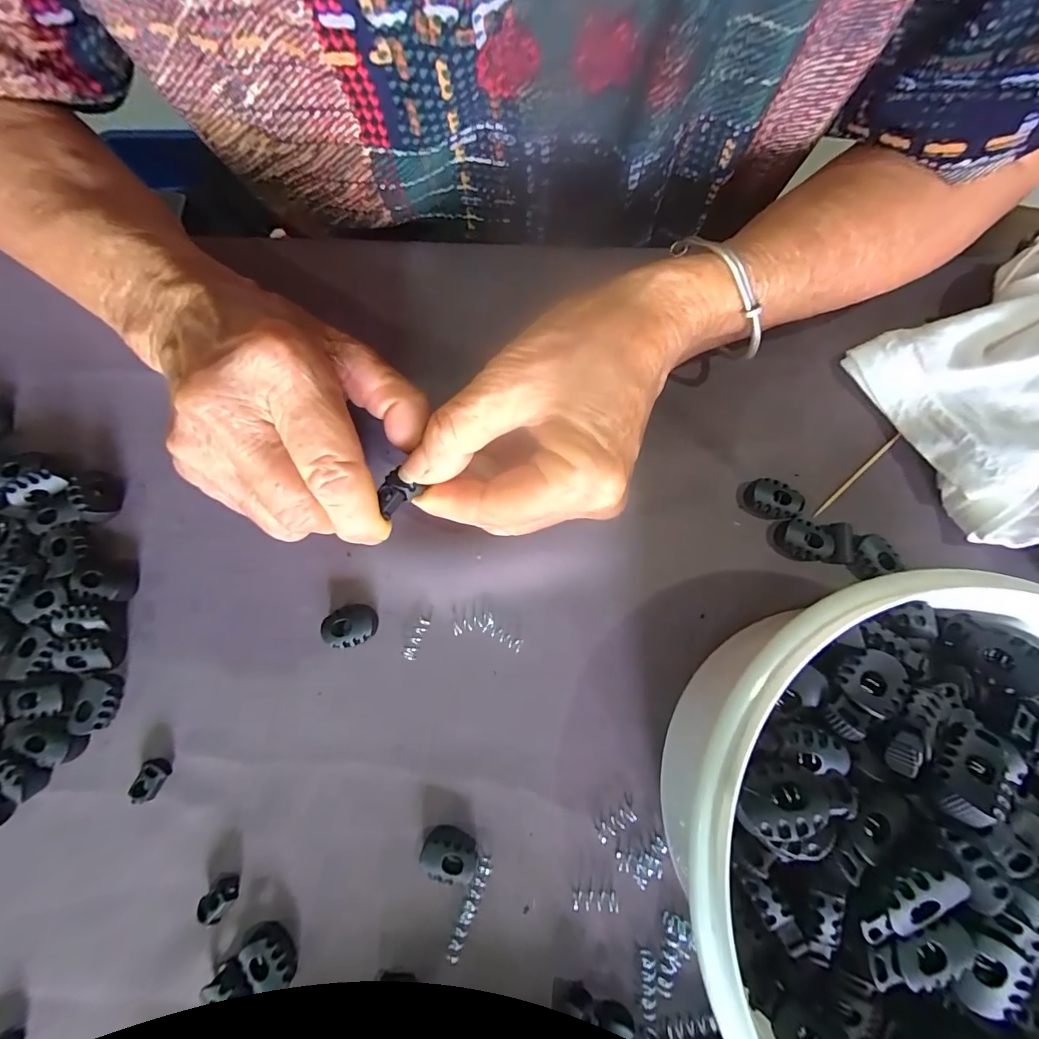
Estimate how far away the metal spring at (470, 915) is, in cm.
17.8
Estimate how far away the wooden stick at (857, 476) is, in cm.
21.7
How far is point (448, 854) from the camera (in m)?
0.175
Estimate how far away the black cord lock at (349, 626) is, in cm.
19.7
